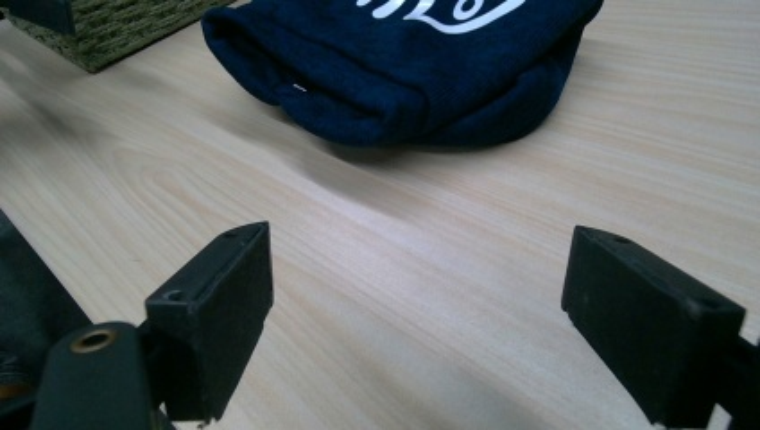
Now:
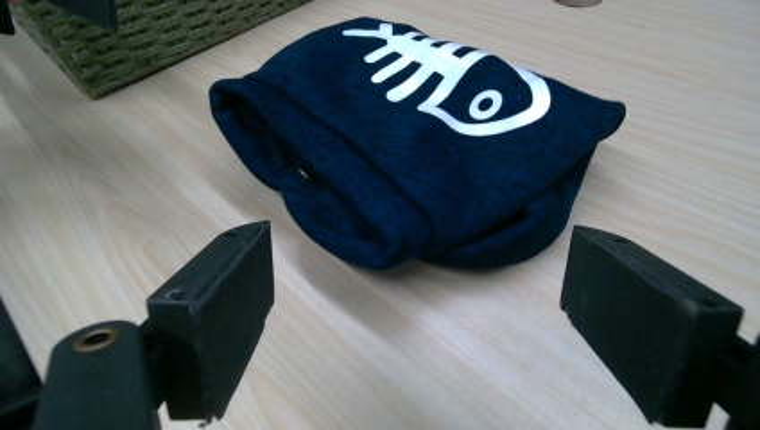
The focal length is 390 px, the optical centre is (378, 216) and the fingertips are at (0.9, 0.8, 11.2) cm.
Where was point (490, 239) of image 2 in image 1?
[484, 108]
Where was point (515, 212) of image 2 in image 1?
[506, 82]
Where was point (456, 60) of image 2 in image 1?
out of view
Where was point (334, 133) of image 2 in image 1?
[325, 47]
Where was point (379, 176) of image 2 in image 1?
[371, 74]
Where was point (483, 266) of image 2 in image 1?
[481, 144]
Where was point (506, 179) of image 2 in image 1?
[494, 55]
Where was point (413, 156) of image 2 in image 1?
[402, 49]
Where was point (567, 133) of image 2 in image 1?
[548, 8]
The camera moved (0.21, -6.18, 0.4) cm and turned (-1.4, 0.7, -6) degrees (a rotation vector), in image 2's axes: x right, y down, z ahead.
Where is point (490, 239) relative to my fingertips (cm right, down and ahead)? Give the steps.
Match in image 1: (484, 108)
Lens distortion: small
With the camera's turn undone = (484, 108) rotated by (1.4, -0.7, 6) degrees = (491, 110)
Shift in y = 110 - 239 = -129 px
Pixels from centre = 110 - 216 = -106 px
Depth = (focal length * move down - pixels from centre * move ahead) / shift = (390 * (-6.18) - (-106) * 0.4) / (-129) = (-2410.2 - (-42.4)) / (-129) = -2367.8 / (-129) = 18.4 cm
Right of the camera = (x - centre x) * depth / focal length = (490 - 378) * 18.4 / 390 = 5.3 cm
Down from the camera = (y - centre y) * depth / focal length = (239 - 216) * 18.4 / 390 = 1.1 cm
From the fingertips = (right, down, depth) - fingertips = (5.3, 1.1, 18.4) - (0.9, 0.8, 11.2) = (4.4, 0.3, 7.2) cm
Between the fingers? no
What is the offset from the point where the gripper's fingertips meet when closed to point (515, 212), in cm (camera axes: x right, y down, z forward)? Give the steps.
Match in image 1: (506, 82)
Lens distortion: small
With the camera's turn undone = (506, 82) rotated by (1.4, -0.7, 6) degrees = (516, 86)
Shift in y = 86 - 212 = -126 px
Pixels from centre = 86 - 216 = -130 px
Depth = (focal length * move down - pixels from centre * move ahead) / shift = (390 * (-6.18) - (-130) * 0.4) / (-126) = (-2410.2 - (-52)) / (-126) = -2358.2 / (-126) = 18.7 cm
Right of the camera = (x - centre x) * depth / focal length = (515 - 378) * 18.7 / 390 = 6.6 cm
Down from the camera = (y - centre y) * depth / focal length = (212 - 216) * 18.7 / 390 = -0.2 cm
From the fingertips = (right, down, depth) - fingertips = (6.6, -0.2, 18.7) - (0.9, 0.8, 11.2) = (5.7, -1.0, 7.5) cm
Between the fingers? no
